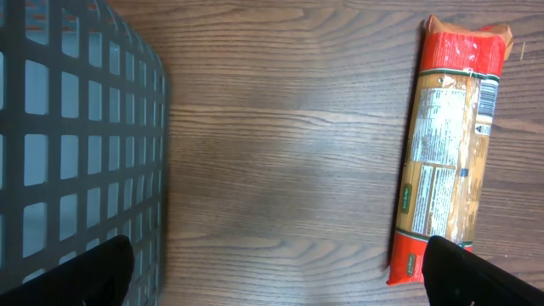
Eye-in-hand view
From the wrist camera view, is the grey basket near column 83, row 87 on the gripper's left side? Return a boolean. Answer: True
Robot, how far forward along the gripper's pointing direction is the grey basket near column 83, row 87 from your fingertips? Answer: 120 millimeters.
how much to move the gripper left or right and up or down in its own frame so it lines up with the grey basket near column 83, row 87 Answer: Left: 131 millimeters; up: 30 millimeters.
